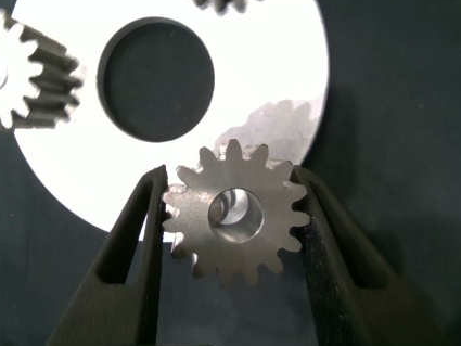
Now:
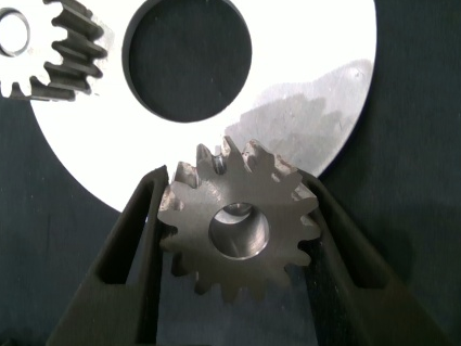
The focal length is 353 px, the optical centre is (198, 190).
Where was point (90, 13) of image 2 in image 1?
[64, 48]
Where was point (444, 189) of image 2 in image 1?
[393, 203]
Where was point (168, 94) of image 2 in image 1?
[139, 119]
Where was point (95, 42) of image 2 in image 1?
[71, 74]
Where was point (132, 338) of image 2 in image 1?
on the gripper
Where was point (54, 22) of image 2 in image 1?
[31, 58]
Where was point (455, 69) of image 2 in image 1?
[397, 95]
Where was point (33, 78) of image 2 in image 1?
[13, 111]
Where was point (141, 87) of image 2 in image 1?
[116, 112]
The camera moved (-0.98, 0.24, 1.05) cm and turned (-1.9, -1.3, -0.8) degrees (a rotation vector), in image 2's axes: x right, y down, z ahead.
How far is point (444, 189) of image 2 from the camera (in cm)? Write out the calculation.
Same point in image 1: (393, 203)
Lens distortion: small
With the camera's turn undone = (393, 203) rotated by (1.9, 1.3, 0.8) degrees = (403, 194)
Shift in x = 403 − 444 = -41 px
Pixels from centre = 403 − 198 = 205 px
Depth = (focal length × move right − pixels from centre × move ahead) / shift = (353 × (-0.98) − 205 × 1.05) / (-41) = (-345.94 − 215.25) / (-41) = -561.19 / (-41) = 13.7 cm
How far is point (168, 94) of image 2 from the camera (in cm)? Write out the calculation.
Same point in image 1: (139, 119)
Lens distortion: small
With the camera's turn undone = (139, 119) rotated by (1.9, 1.3, 0.8) degrees = (148, 106)
Shift in x = 148 − 168 = -20 px
Pixels from centre = 148 − 198 = -50 px
Depth = (focal length × move right − pixels from centre × move ahead) / shift = (353 × (-0.98) − (-50) × 1.05) / (-20) = (-345.94 − (-52.5)) / (-20) = -293.44 / (-20) = 14.7 cm
